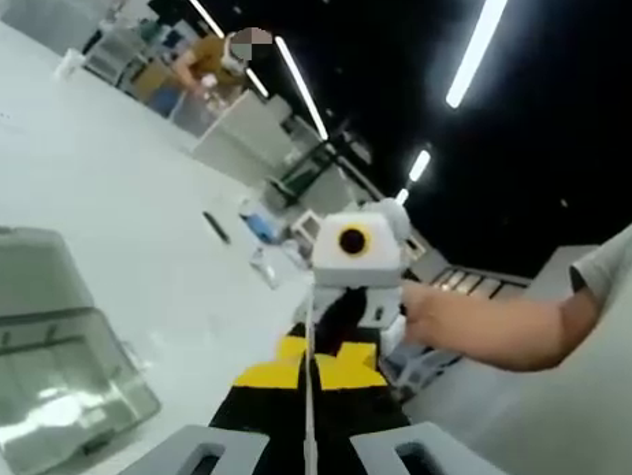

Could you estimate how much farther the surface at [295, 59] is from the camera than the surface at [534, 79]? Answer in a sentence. The surface at [295, 59] sits deeper in the scene than the surface at [534, 79], by 2.87m.
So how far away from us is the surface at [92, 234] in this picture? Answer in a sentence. The surface at [92, 234] lies at roughly 0.33m from the camera.
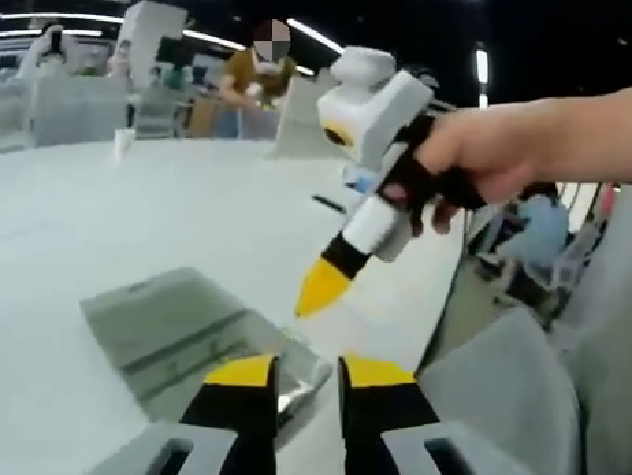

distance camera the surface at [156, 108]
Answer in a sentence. Measured from the camera, the surface at [156, 108] is 2.35m away.
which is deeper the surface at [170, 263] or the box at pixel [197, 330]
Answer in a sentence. Comparing the box at pixel [197, 330] and the surface at [170, 263], the more distant object is the surface at [170, 263].
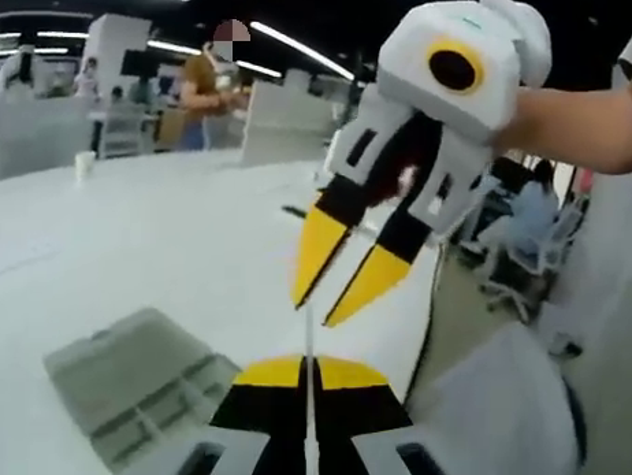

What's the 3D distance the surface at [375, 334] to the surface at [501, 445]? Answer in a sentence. The surface at [375, 334] and the surface at [501, 445] sit about 0.27m from each other.
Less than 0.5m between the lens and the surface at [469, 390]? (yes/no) Yes
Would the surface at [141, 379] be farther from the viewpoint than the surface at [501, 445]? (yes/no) Yes
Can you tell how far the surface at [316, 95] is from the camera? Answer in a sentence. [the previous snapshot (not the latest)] The estimated depth of the surface at [316, 95] from the camera is 1.21m.
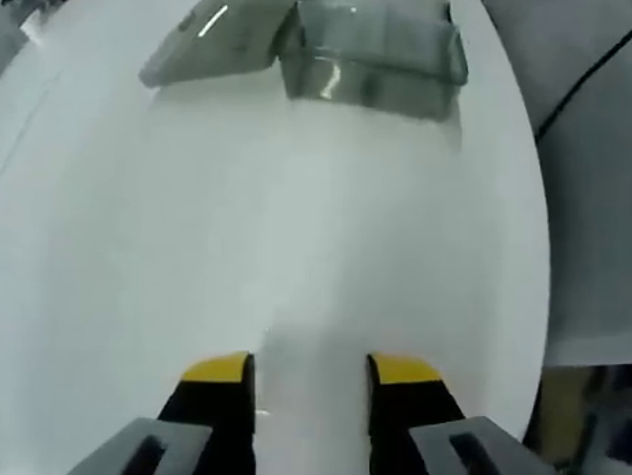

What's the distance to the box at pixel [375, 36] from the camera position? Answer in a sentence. Relative to the camera, the box at pixel [375, 36] sits at a depth of 0.17m.
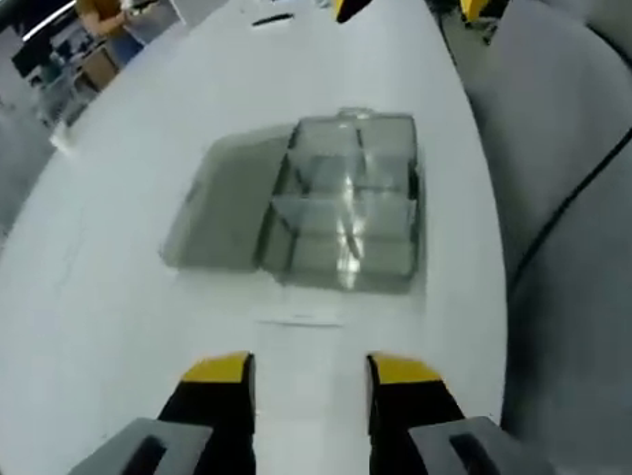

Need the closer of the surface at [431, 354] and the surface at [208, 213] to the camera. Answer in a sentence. In the comparison between the surface at [431, 354] and the surface at [208, 213], the closer to the camera is the surface at [431, 354].
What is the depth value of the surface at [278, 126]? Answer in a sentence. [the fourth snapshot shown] In camera coordinates, the surface at [278, 126] has a depth of 0.18m.
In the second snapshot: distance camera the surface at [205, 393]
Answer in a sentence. Seen from the camera, the surface at [205, 393] lies at a depth of 0.08m.
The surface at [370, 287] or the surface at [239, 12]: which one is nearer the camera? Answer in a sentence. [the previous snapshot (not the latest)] Of the surface at [370, 287] and the surface at [239, 12], the lower depth value goes to the surface at [370, 287].
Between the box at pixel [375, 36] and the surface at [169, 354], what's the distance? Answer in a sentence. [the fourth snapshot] The direct distance between the box at pixel [375, 36] and the surface at [169, 354] works out to 0.25m.
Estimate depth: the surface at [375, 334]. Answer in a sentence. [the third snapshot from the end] The depth at the surface at [375, 334] is 0.42m.
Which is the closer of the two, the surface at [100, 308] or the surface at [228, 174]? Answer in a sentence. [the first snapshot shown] Of the surface at [100, 308] and the surface at [228, 174], the shallower in depth is the surface at [100, 308].
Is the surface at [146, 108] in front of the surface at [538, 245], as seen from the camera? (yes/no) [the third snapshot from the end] No
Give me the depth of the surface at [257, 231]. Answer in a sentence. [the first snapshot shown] The surface at [257, 231] lies at roughly 1.06m from the camera.
